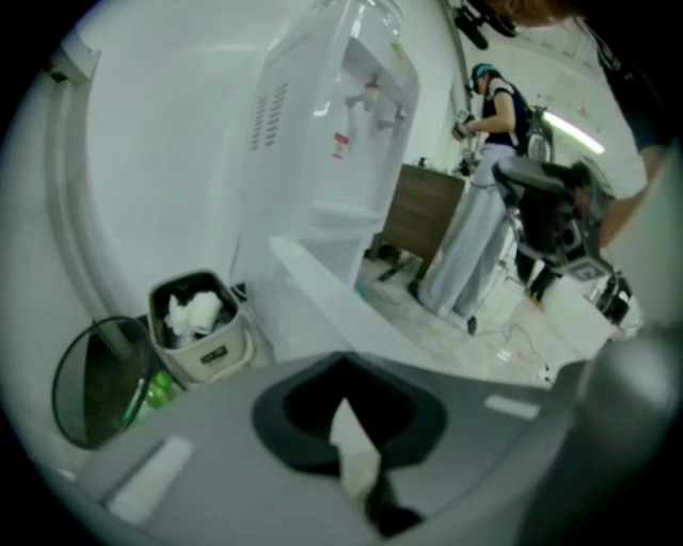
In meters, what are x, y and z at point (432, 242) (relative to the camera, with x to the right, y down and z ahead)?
(0.567, -0.191, 0.928)

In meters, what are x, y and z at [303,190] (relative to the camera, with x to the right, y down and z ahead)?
(-0.057, -0.121, 0.216)

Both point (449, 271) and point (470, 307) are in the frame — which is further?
point (470, 307)

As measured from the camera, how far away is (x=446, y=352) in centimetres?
63.5

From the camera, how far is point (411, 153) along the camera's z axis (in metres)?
0.981

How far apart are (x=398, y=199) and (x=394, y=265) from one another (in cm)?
50.2

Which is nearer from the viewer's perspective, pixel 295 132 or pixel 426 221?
pixel 295 132

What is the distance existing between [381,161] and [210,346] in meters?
0.555

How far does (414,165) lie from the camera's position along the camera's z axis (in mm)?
850

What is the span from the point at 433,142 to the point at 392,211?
988mm

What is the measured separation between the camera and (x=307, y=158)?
195 millimetres

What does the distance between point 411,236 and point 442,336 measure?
64.0cm

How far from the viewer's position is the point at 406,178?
2.980 ft

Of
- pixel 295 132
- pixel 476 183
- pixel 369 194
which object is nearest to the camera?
pixel 295 132

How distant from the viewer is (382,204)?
400mm

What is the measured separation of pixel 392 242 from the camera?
43.49 inches

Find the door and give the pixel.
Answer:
(321, 294)

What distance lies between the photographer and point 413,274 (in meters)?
1.197
